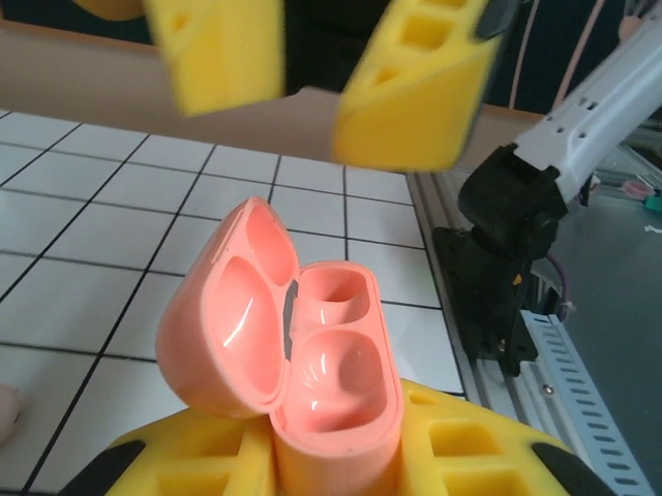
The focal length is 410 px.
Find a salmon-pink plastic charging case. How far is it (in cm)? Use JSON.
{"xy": [323, 377], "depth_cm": 7.3}
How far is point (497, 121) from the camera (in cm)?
66.2
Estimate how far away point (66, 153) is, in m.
0.538
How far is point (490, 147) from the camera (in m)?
0.688
